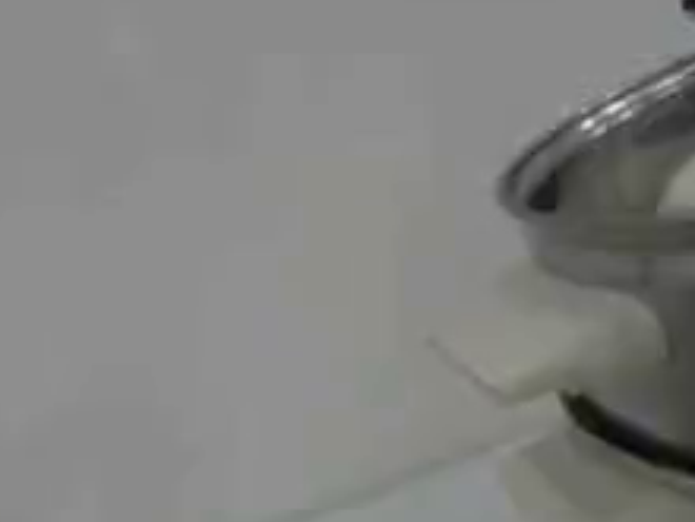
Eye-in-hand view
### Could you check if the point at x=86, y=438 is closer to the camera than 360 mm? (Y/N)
N.

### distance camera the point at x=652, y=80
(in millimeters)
450 mm.

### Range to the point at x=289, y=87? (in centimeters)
65.3 cm.

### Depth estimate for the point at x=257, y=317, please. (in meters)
0.680 m.

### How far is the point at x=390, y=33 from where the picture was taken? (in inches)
25.6 in.

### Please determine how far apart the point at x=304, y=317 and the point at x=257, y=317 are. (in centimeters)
3.1 cm.

